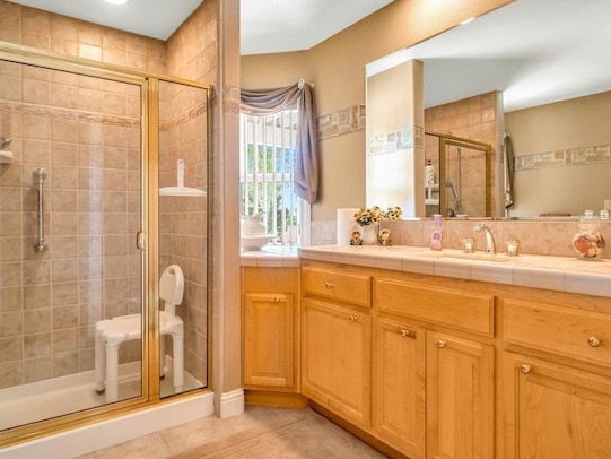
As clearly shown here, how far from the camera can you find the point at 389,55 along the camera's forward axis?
2393 mm

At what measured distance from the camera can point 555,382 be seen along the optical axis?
3.86 feet

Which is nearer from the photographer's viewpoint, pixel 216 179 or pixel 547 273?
pixel 547 273

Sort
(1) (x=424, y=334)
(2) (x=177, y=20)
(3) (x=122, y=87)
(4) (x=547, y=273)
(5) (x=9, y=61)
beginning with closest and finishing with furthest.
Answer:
(4) (x=547, y=273) < (1) (x=424, y=334) < (5) (x=9, y=61) < (3) (x=122, y=87) < (2) (x=177, y=20)

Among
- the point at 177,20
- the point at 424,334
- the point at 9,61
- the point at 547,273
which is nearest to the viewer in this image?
the point at 547,273

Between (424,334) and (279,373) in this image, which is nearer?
(424,334)

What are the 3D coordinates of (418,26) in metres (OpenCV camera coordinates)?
(0.66, -1.19, 2.23)

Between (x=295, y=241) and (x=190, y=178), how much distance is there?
1.12 metres

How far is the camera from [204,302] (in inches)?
91.5

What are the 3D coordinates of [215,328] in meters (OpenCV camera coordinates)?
(-0.53, 0.59, 2.25)

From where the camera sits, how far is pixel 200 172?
7.65ft

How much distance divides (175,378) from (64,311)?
910mm

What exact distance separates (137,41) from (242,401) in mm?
2631

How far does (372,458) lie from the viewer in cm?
181

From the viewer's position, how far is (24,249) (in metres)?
2.40

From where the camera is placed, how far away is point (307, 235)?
10.1 feet

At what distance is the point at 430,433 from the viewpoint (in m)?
1.52

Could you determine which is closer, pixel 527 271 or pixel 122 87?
pixel 527 271

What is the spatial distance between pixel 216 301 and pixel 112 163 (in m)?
1.15

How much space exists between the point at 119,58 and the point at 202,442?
8.52 ft

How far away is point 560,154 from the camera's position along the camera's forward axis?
5.56 feet

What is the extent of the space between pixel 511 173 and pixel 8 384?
9.93 feet

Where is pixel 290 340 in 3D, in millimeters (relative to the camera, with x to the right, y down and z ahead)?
(-86, 654, 2231)
